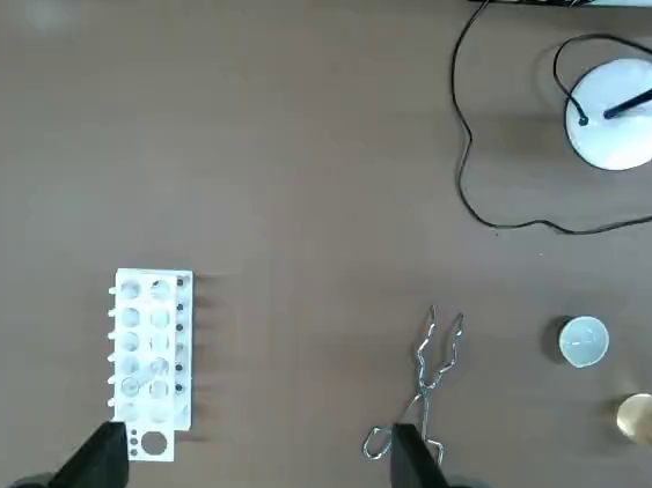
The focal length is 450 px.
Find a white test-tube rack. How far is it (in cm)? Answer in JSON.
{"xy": [151, 359], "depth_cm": 51.8}
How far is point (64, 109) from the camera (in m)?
0.585
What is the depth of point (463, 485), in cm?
9.9
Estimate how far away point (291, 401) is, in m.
0.620
